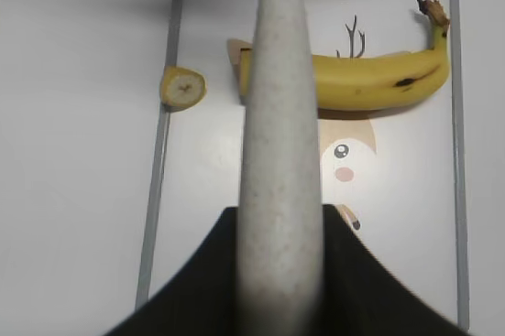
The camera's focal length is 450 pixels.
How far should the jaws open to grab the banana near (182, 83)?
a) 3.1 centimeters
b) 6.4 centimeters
a

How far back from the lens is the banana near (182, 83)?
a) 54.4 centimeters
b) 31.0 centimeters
b

